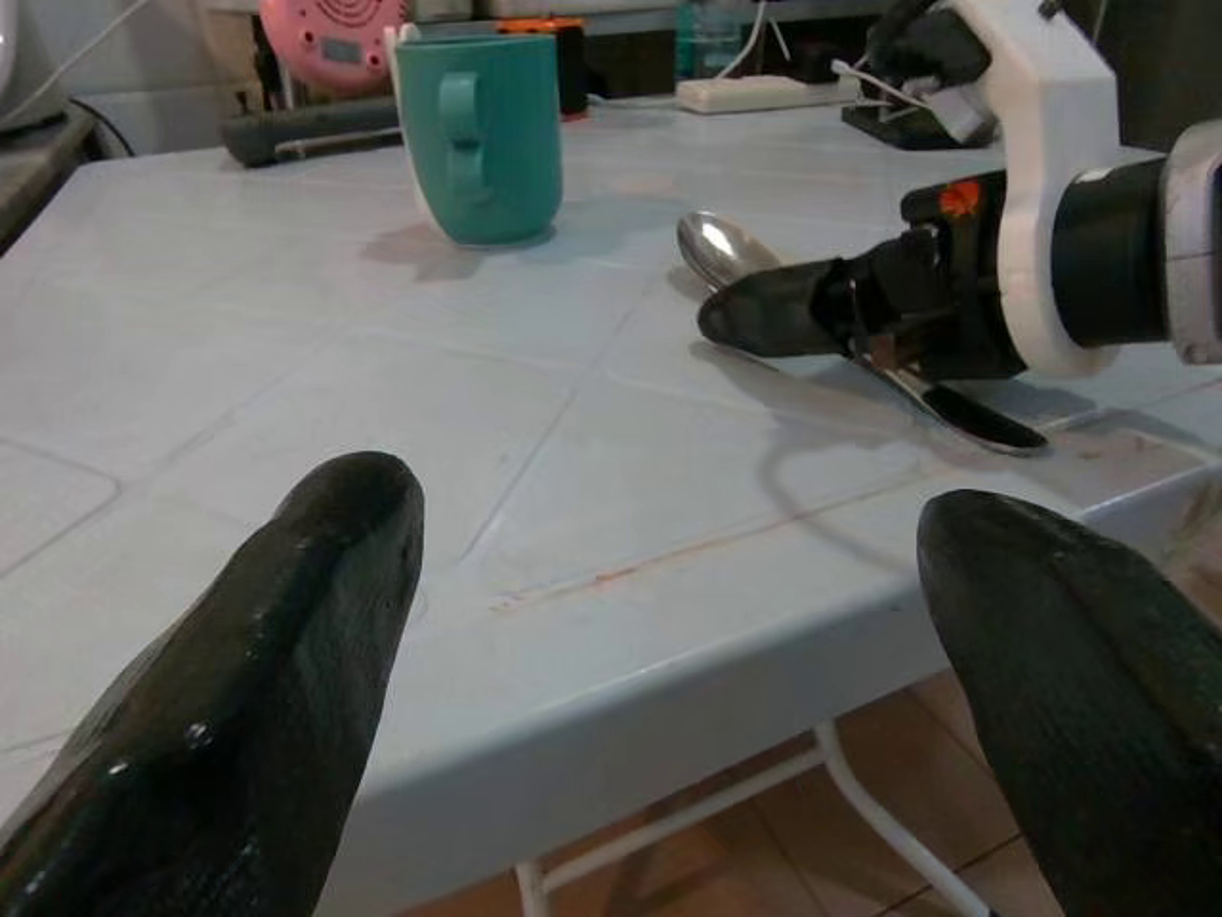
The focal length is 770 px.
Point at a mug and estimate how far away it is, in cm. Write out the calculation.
Location: (478, 96)
Endpoints: (409, 145), (558, 137)
Span in pixels = sqrt((558 - 409)**2 + (145 - 137)**2) = 149 px
Physical span ~ 7.2 cm
Depth = focal length * physical span / span in pixels = 770 * 7.2 / 149 = 37.2 cm
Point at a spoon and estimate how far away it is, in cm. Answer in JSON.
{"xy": [718, 249], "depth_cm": 32.2}
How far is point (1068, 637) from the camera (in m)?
0.069
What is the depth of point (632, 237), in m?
0.405
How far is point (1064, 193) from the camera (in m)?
0.197
